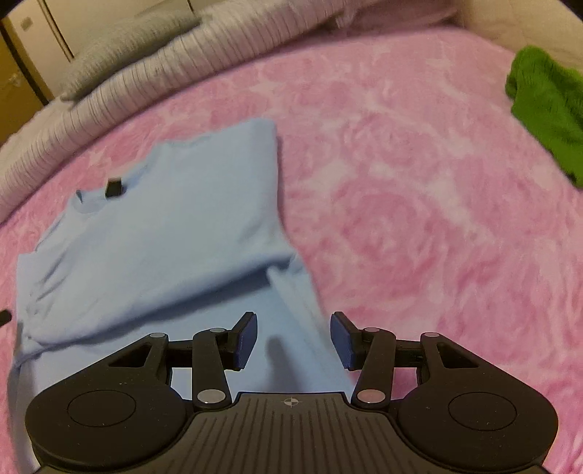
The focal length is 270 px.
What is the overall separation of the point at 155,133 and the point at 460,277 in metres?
0.470

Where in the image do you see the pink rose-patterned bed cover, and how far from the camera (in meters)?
(419, 219), 0.210 meters

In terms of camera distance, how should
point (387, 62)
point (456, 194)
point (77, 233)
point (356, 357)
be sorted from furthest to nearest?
point (387, 62), point (77, 233), point (456, 194), point (356, 357)

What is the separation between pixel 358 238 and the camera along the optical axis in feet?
0.708

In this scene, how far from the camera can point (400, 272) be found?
19.0 cm

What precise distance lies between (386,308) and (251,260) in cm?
10.1

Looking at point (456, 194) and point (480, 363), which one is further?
point (456, 194)

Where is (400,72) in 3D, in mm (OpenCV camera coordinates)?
(183, -292, 342)

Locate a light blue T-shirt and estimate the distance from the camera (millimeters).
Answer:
[164,226], 238 millimeters

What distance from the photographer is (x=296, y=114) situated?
1.066 feet

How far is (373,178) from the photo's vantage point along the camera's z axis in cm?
24.5

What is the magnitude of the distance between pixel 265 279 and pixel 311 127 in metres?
0.206

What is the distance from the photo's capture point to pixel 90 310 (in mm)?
214

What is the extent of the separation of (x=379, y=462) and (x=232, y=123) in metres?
0.390

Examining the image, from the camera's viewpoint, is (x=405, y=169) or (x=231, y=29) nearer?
(x=405, y=169)

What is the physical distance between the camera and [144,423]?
0.043m

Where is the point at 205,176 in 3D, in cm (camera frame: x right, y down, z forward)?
(-8.0, -7.6, 25.4)

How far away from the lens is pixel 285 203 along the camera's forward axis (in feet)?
0.831

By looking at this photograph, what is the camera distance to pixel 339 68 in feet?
1.230
